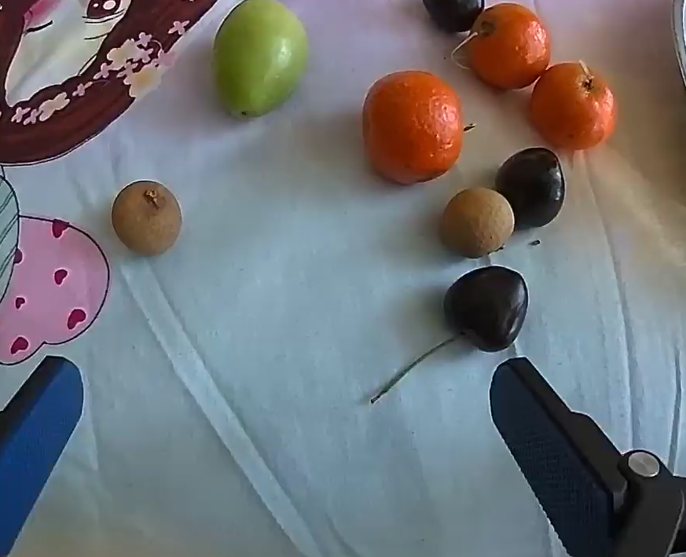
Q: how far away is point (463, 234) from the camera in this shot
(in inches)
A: ~6.3 in
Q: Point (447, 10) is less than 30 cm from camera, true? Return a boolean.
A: true
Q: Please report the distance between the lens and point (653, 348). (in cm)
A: ~16.2 cm
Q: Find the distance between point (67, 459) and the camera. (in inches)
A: ~5.8 in
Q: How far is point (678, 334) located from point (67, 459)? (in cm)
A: ~24.1 cm
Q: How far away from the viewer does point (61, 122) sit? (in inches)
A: ~7.2 in
